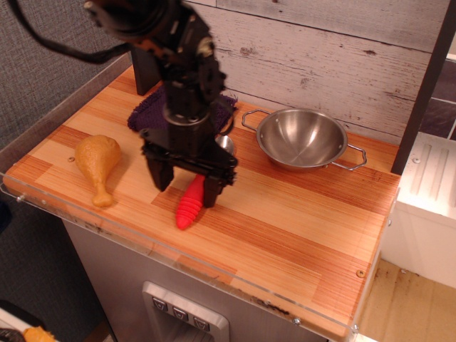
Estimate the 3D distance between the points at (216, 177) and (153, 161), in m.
0.067
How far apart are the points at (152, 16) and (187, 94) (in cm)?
11.2
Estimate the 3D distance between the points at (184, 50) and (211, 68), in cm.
4.9
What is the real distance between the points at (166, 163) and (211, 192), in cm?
6.3
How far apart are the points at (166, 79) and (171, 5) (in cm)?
10.7
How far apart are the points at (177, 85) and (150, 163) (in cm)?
10.8
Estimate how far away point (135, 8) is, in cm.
23.4
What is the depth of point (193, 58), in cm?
31.2
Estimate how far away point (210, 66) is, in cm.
34.0
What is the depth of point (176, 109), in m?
0.370
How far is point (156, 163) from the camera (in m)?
0.428
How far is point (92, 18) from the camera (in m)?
0.275
